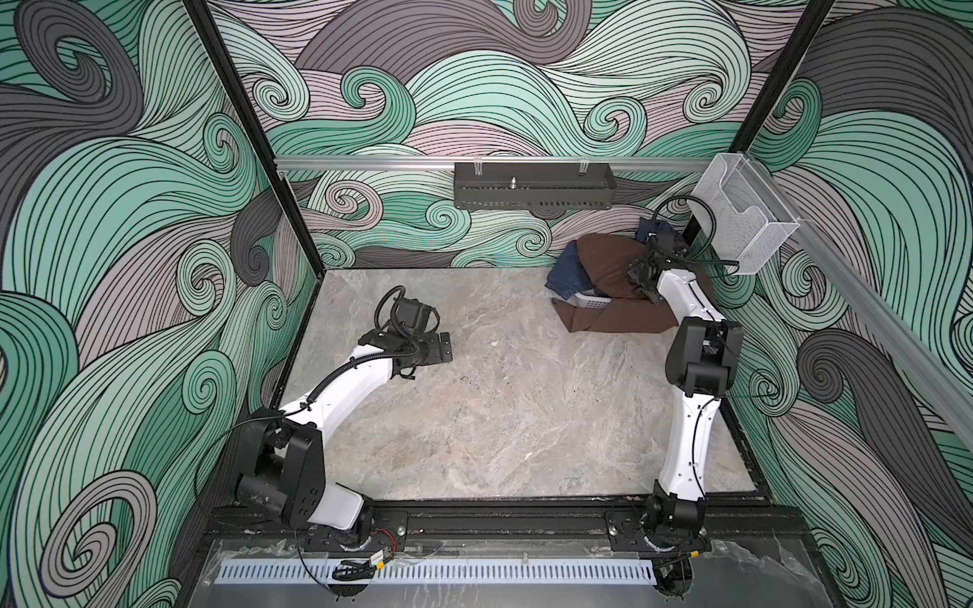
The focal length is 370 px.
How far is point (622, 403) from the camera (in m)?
0.942
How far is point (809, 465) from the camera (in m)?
0.767
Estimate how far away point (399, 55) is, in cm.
81.2
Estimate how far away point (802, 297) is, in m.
0.783
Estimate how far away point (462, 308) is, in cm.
114.5
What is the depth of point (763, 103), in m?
0.861
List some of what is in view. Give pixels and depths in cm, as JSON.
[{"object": "white slotted cable duct", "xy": [227, 572], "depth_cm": 70.8}]
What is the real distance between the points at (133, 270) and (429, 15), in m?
0.730
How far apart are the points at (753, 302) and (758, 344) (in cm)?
10.5
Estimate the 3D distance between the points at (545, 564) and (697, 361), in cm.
48.8
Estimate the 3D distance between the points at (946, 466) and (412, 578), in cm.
87.6
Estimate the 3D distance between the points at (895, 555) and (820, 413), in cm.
23.6
